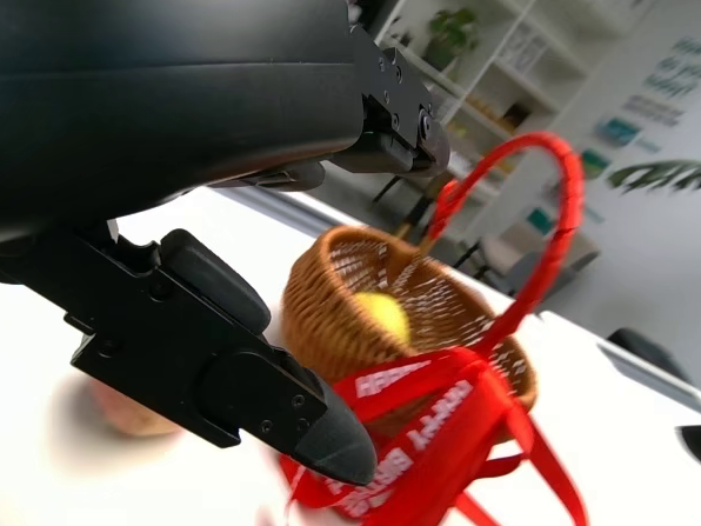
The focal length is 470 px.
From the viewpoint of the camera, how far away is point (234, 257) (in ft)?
1.352

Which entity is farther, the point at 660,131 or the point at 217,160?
the point at 660,131

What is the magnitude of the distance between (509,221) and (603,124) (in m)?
0.995

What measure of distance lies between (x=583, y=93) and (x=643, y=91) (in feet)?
1.724

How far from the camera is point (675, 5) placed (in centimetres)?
325.8

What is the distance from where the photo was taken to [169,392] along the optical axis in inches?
3.61

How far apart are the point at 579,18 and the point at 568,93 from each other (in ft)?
1.890

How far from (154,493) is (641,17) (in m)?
4.507

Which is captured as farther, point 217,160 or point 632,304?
point 632,304

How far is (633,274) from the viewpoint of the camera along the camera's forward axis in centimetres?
279.3

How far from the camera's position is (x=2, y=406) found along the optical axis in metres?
0.206

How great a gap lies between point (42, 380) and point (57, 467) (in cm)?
4.8

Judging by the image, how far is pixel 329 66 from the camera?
0.082 m

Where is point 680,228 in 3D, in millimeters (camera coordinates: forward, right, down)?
(2653, 1921, -199)

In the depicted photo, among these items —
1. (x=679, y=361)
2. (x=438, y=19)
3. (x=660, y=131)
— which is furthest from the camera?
(x=438, y=19)

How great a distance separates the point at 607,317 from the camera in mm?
2840

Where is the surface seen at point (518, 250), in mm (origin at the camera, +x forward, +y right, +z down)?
(3247, 1177, -91)

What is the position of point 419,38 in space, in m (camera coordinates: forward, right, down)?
(3.868, 0.576, -1.879)

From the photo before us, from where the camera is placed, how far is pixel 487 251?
303.8 centimetres

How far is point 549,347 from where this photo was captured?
67.2 centimetres

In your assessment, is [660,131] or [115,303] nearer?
[115,303]

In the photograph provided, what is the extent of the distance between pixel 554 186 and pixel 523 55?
1.166 m

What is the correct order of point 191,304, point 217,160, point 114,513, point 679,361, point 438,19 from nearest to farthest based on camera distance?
point 217,160, point 191,304, point 114,513, point 679,361, point 438,19
